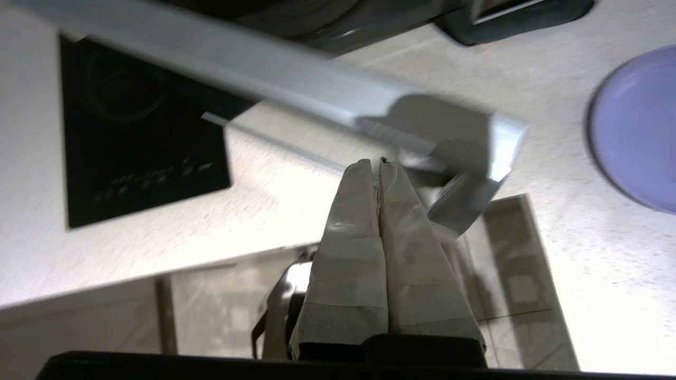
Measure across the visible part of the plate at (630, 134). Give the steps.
Real span ≈ 15.6 cm
Endpoints: (630, 60), (630, 197)
Apparent span = 197 − 60 = 137 px
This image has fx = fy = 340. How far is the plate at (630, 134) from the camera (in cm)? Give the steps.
Distance = focal length × real span ÷ apparent span = 340 × 15.6 ÷ 137 = 38.7 cm
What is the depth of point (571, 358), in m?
0.382
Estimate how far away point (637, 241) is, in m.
0.379
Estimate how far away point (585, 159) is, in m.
0.398
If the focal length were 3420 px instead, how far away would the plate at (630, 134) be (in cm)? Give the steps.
Distance = focal length × real span ÷ apparent span = 3420 × 15.6 ÷ 137 = 389.4 cm
